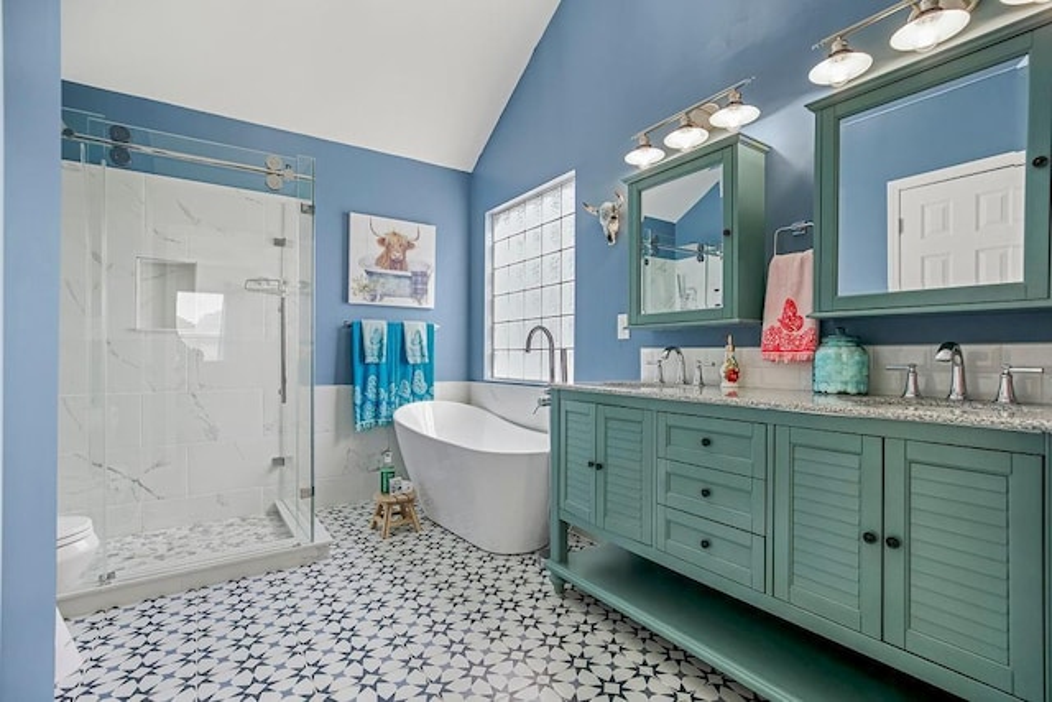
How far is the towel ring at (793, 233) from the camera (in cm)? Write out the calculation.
Endpoints: (772, 237), (812, 229)
Physical size: about 15.7 cm
Size in pixels = sqrt((812 - 772)^2 + (237 - 229)^2) = 41 px
Focal length: about 510 px
Distance = focal length * physical size / size in pixels = 510 * 15.7 / 41 = 195.3 cm
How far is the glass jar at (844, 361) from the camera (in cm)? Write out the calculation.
Endpoints: (840, 328), (840, 394)
Physical size: about 22.2 cm
Size in pixels = 394 - 328 = 66 px
Distance = focal length * physical size / size in pixels = 510 * 22.2 / 66 = 171.5 cm
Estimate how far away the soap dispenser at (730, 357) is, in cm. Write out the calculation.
Endpoints: (730, 334), (730, 387)
Physical size: about 22.2 cm
Size in pixels = 387 - 334 = 53 px
Distance = focal length * physical size / size in pixels = 510 * 22.2 / 53 = 213.6 cm
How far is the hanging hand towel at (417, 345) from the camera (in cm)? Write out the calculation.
Endpoints: (414, 320), (417, 364)
Physical size: about 32.6 cm
Size in pixels = sqrt((417 - 414)^2 + (364 - 320)^2) = 44 px
Distance = focal length * physical size / size in pixels = 510 * 32.6 / 44 = 377.9 cm
